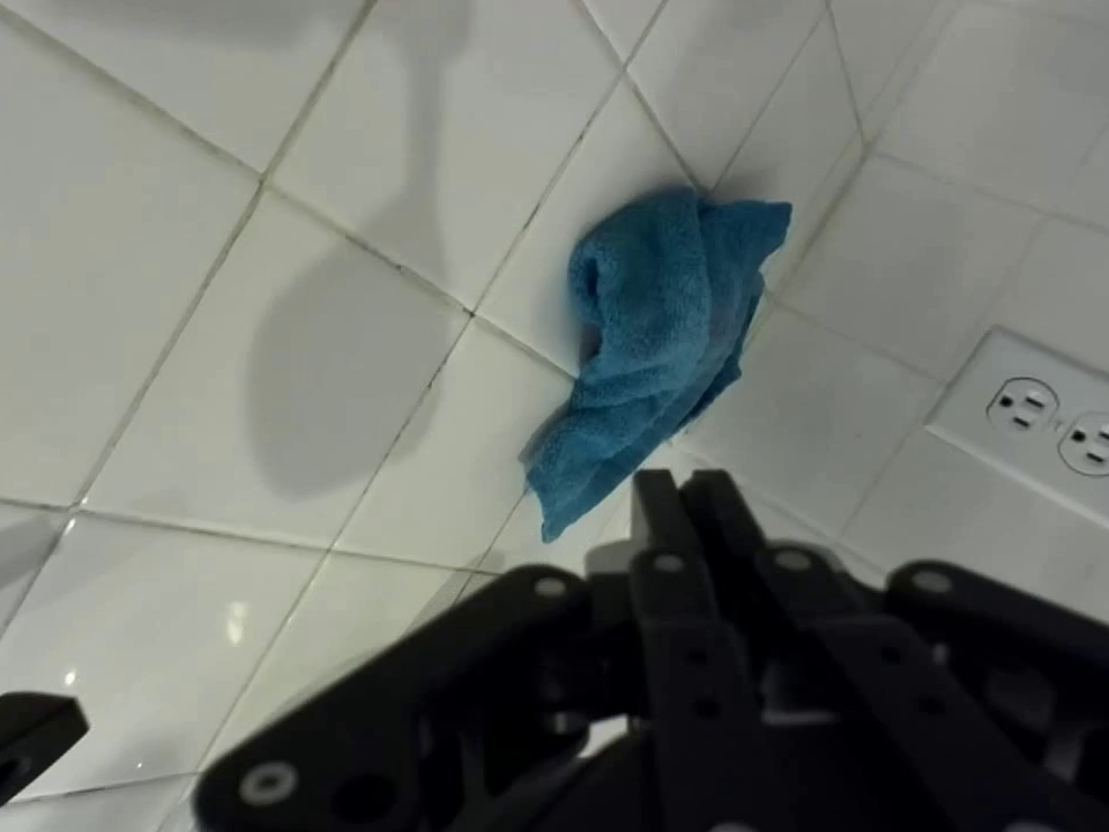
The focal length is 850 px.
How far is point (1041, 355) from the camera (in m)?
0.454
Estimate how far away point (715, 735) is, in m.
0.084
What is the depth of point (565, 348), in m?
0.396
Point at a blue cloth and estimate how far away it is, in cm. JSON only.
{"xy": [656, 335], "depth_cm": 37.3}
